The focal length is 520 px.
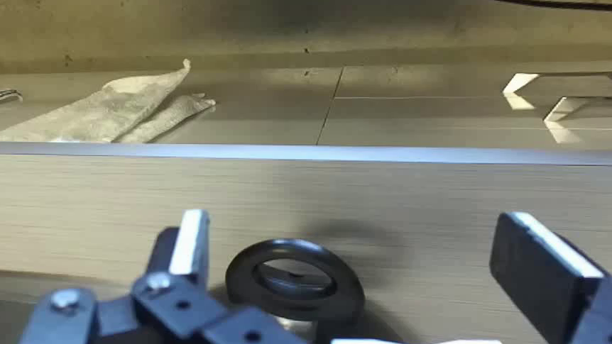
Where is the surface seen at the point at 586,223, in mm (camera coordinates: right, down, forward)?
(187, 34, 373)

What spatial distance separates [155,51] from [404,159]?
977 mm

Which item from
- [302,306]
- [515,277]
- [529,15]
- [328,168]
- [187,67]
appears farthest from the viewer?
[529,15]

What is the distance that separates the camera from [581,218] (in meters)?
0.373

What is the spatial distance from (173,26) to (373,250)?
3.102ft

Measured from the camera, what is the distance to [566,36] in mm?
1100

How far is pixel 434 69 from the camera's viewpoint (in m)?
1.088

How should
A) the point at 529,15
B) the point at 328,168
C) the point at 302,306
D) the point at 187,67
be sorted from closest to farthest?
the point at 302,306, the point at 328,168, the point at 187,67, the point at 529,15

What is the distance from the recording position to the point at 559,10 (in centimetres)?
108.3

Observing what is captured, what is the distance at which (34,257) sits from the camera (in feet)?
1.461

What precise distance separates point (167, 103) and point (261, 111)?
0.501ft

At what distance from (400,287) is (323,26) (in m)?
0.847

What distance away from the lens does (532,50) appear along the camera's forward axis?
1.118 m

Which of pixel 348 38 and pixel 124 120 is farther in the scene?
pixel 348 38

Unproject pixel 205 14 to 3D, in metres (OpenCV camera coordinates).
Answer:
(-0.229, -0.358, 1.164)

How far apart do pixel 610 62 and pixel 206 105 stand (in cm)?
80.0

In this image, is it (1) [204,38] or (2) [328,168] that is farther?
(1) [204,38]

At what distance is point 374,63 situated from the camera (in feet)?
3.833

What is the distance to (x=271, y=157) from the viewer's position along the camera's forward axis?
386 mm

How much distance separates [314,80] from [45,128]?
22.06 inches

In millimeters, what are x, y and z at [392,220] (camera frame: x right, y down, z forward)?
(63, 35, 390)

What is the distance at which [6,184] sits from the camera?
423 millimetres
